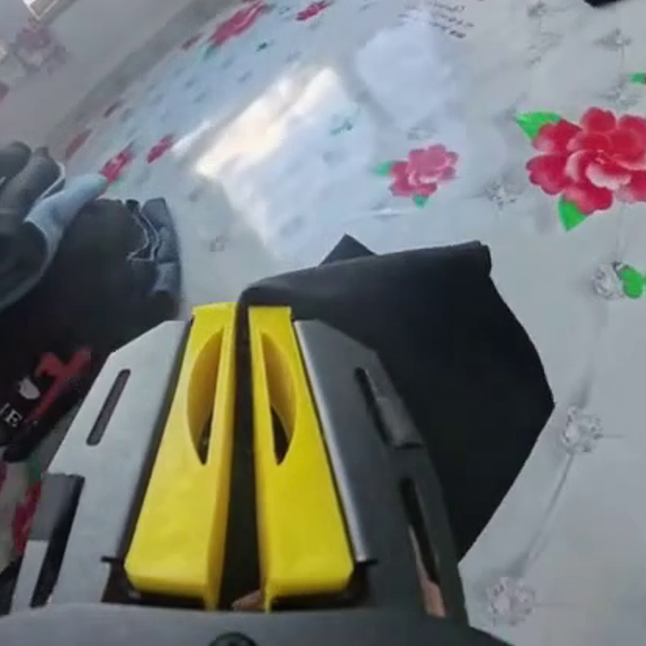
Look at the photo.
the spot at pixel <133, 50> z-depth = 1334 mm.
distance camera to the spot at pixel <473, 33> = 613 mm.
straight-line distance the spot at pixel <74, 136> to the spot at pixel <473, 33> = 1377 mm.
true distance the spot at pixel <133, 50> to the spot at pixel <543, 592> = 1808 mm.
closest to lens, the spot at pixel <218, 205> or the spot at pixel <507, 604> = The spot at pixel <507, 604>.
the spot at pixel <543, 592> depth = 267 mm.
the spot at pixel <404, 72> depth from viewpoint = 635 mm.
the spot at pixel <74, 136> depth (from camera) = 1338 mm.
